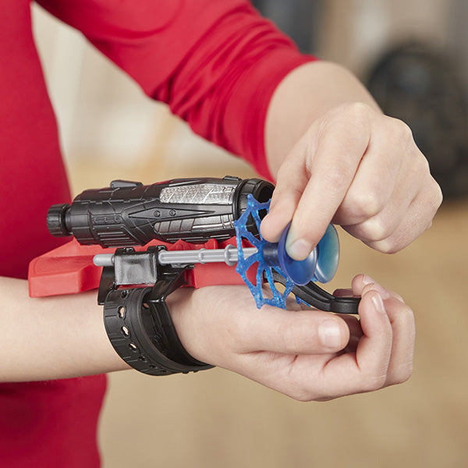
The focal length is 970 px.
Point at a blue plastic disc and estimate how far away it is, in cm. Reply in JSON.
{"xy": [296, 265], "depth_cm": 49.5}
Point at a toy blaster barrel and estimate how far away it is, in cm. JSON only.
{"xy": [157, 210], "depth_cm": 53.1}
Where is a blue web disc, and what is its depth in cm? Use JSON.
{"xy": [258, 259], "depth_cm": 49.6}
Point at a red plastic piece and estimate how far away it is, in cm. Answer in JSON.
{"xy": [87, 276], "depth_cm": 55.0}
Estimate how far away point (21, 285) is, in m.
0.577
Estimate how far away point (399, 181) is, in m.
0.513
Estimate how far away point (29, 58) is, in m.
0.625
